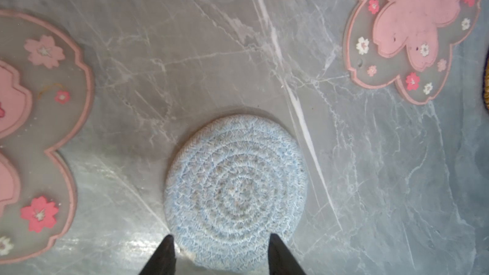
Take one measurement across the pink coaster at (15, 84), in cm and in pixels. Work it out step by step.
Physical size ≈ 12.3 cm
Edge pixels: (13, 11), (13, 261)
Apparent size = 261 - 11 = 250 px
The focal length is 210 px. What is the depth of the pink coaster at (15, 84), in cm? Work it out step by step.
Depth = focal length × physical size / apparent size = 210 × 12.3 / 250 = 10.3 cm
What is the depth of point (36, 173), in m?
0.110
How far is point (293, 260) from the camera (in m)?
0.076
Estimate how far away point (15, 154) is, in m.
0.107
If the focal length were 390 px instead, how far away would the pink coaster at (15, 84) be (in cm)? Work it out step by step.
Depth = focal length × physical size / apparent size = 390 × 12.3 / 250 = 19.2 cm
